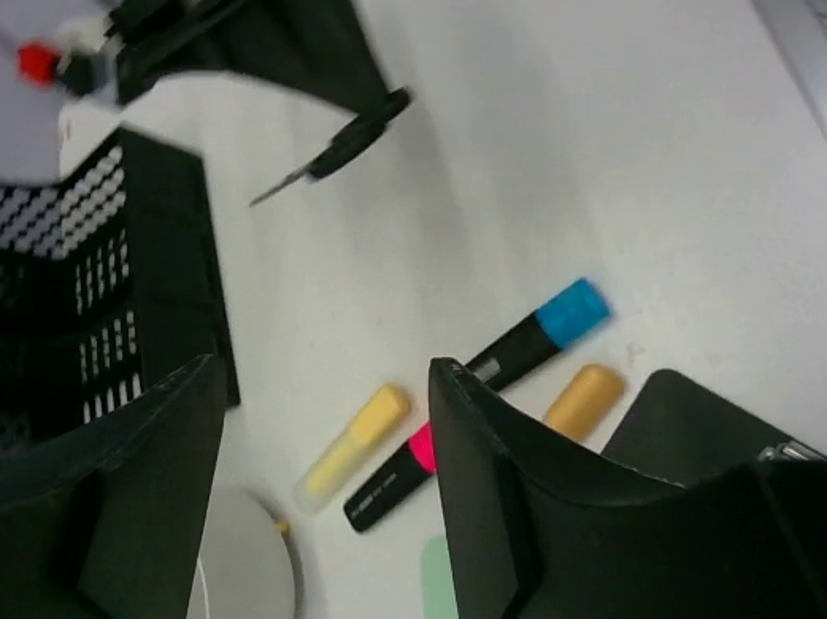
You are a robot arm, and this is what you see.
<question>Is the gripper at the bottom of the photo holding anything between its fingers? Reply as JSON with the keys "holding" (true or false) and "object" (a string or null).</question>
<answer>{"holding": false, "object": null}</answer>
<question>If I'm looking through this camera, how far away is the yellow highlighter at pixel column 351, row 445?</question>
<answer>16.3 inches, roughly.</answer>
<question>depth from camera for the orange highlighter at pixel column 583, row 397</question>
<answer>12.7 inches or so.</answer>
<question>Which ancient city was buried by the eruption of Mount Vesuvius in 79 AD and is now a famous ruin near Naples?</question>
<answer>Pompeii was buried by that eruption.</answer>
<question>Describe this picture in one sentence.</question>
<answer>A gripper's dark open fingers reach over a white surface with pens and markers on it, beside a black basket, while another dark gripper-like part at the top has a thin pointed object at its tip.</answer>
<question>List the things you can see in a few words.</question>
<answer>Markers, a highlighter, black basket, white rounded object, gripper fingers</answer>
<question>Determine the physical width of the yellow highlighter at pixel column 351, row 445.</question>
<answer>Around 1.0 inches, I'd say.</answer>
